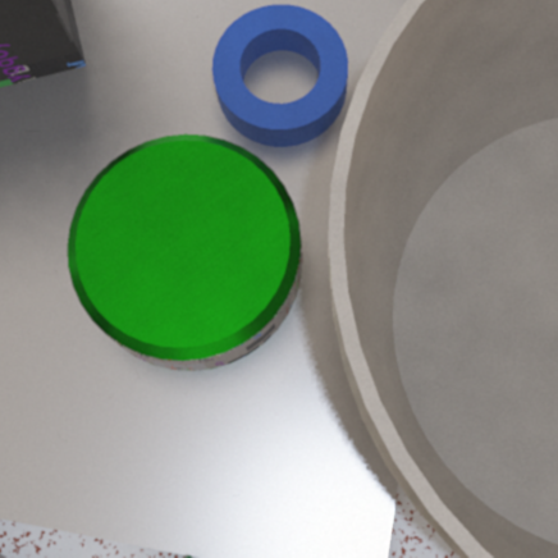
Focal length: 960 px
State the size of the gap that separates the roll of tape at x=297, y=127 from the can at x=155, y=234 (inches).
0.5
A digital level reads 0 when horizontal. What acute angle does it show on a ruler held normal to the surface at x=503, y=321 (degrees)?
90
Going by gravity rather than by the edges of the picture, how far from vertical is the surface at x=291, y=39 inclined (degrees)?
0
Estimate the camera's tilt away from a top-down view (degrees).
13
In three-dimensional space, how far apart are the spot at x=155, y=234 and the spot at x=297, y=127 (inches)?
2.8
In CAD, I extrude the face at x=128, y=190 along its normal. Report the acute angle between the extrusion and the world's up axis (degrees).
0
